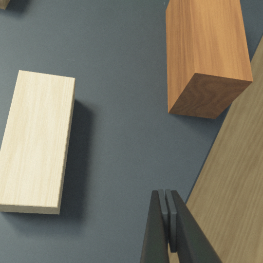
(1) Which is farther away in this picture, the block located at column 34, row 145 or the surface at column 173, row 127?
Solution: the surface at column 173, row 127
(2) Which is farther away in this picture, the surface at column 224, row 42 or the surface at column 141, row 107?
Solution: the surface at column 141, row 107
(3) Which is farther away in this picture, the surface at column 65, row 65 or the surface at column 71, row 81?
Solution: the surface at column 65, row 65
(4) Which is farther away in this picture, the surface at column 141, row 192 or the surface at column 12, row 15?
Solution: the surface at column 12, row 15
